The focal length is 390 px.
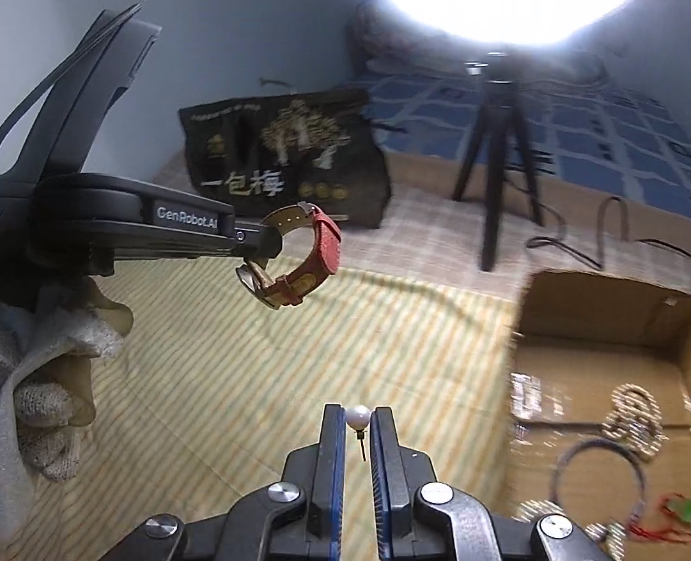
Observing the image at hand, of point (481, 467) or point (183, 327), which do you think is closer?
point (481, 467)

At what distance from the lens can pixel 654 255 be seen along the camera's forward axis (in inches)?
13.58

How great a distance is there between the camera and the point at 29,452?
10.4cm

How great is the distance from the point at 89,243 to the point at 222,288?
0.867 ft

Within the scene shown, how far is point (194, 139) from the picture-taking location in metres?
0.426

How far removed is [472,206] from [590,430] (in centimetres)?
29.4

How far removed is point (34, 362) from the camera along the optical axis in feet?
0.336

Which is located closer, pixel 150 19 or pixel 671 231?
pixel 671 231

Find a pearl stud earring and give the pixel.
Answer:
(358, 417)

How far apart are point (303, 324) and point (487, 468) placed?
184 millimetres

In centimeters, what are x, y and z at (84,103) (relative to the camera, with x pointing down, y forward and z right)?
(-6.5, 10.6, -9.2)

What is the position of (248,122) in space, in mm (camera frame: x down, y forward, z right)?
(-172, 395, -104)

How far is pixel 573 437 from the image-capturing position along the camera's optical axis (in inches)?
8.40

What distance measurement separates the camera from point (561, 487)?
191 mm

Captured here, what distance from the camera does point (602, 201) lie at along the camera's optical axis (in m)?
0.433

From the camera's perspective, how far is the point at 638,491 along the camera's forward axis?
0.569 ft

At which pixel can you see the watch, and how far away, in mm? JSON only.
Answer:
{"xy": [305, 267], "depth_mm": 190}

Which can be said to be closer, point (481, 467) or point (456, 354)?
point (481, 467)

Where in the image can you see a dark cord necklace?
(597, 465)

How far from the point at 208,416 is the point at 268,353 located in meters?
0.071
